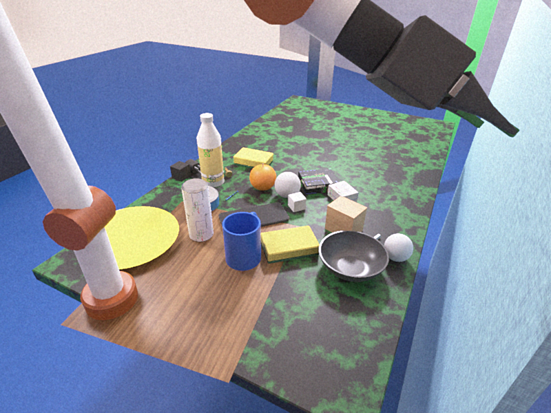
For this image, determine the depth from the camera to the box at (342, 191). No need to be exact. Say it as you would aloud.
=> ninety-one centimetres
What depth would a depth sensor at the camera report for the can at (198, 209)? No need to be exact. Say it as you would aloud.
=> seventy-three centimetres
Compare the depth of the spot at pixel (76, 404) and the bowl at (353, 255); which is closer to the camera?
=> the bowl at (353, 255)
